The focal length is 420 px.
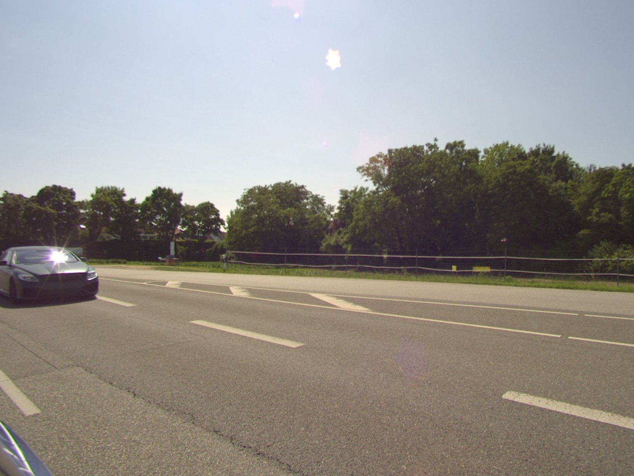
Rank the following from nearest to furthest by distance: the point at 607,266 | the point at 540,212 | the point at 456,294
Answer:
the point at 456,294 → the point at 607,266 → the point at 540,212

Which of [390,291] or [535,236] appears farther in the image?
[535,236]

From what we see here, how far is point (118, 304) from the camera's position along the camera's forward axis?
10.7 metres

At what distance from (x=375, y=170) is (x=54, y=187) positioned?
5802 cm

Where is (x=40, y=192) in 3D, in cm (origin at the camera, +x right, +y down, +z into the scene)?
(-4673, -753, 7370)

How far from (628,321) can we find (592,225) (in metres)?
39.6

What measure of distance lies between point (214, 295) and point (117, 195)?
7723 centimetres

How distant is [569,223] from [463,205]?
13.9m

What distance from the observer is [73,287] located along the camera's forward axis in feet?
41.2

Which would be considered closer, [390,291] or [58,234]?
[390,291]

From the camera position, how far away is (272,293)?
12424 mm

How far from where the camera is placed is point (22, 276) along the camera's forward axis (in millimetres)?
11888

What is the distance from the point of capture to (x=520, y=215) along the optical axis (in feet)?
137

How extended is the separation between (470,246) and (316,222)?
93.8ft

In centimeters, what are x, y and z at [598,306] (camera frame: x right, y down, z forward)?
(624, 148, 884)

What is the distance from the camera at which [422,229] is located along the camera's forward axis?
160 feet

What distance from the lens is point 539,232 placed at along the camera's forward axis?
42393 mm

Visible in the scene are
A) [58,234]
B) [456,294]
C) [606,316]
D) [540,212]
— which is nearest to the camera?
[606,316]

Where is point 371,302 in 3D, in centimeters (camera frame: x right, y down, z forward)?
(135, 152, 1001)

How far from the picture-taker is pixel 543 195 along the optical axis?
43.9 meters

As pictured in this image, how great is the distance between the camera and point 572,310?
8.11 m

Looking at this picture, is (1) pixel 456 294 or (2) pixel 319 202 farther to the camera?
(2) pixel 319 202

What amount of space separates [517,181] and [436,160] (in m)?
8.90
